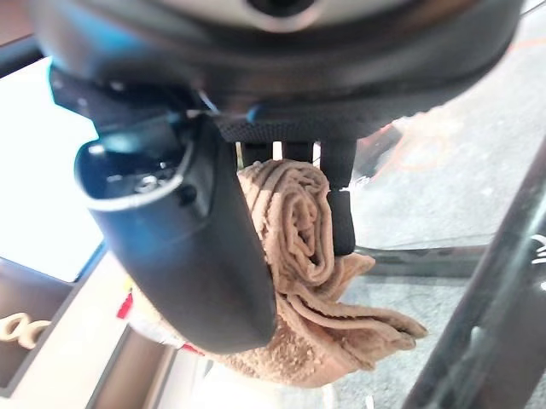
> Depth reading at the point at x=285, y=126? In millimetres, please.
78
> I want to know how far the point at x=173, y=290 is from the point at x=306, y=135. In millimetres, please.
60
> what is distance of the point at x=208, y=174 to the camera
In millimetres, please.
61
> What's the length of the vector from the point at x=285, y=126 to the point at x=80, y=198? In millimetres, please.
55
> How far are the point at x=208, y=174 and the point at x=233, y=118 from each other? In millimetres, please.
16
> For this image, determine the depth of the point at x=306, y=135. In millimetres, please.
82
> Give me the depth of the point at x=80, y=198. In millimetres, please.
54
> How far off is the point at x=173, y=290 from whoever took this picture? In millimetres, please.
70
